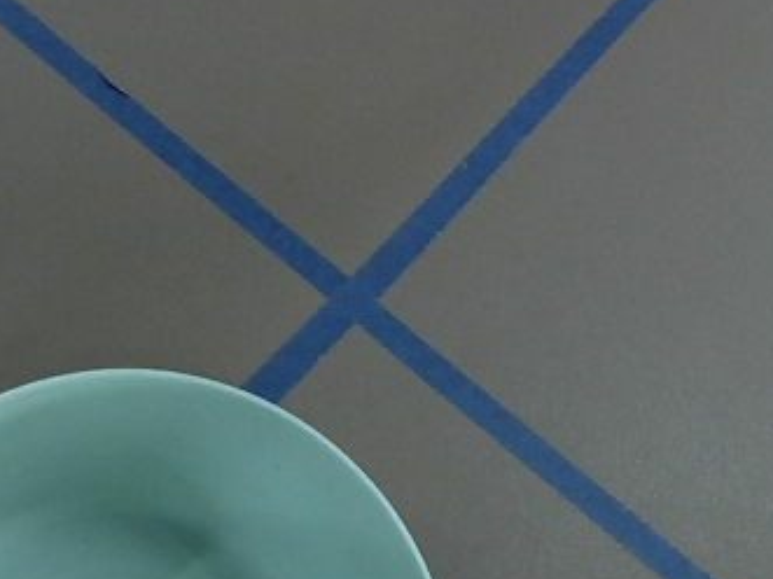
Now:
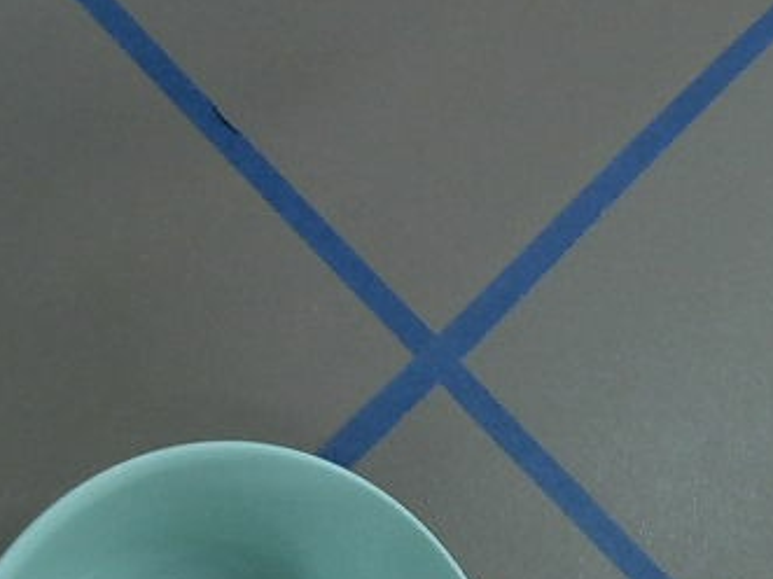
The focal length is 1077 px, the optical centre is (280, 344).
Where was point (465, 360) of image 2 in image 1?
[382, 300]
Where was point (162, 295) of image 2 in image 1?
[54, 256]
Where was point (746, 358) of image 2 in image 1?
[679, 278]
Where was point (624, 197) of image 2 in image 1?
[536, 131]
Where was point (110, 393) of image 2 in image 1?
[3, 356]
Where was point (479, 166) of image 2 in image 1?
[382, 112]
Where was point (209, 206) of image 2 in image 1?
[100, 167]
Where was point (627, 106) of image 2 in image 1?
[531, 45]
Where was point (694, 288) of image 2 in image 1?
[618, 214]
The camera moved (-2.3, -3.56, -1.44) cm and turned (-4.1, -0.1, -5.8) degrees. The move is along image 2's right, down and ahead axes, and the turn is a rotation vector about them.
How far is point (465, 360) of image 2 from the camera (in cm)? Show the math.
In image 1: (382, 300)
Lens distortion: small
Corrected for the turn = (382, 300) rotated by (4.1, 0.1, 5.8) degrees = (392, 233)
Parallax in y = 233 - 360 = -127 px
Pixels from centre = 233 - 344 = -111 px
Depth = (focal length * move down - pixels from centre * move ahead) / parallax = (1077 * (-3.56) - (-111) * (-1.44)) / (-127) = (-3834.12 - 159.84) / (-127) = -3993.96 / (-127) = 31.4 cm
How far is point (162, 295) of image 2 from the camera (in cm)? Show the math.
In image 1: (54, 256)
Lens distortion: small
Corrected for the turn = (54, 256) rotated by (4.1, 0.1, 5.8) degrees = (68, 155)
Parallax in y = 155 - 295 = -140 px
Pixels from centre = 155 - 344 = -189 px
Depth = (focal length * move down - pixels from centre * move ahead) / parallax = (1077 * (-3.56) - (-189) * (-1.44)) / (-140) = (-3834.12 - 272.16) / (-140) = -4106.28 / (-140) = 29.3 cm
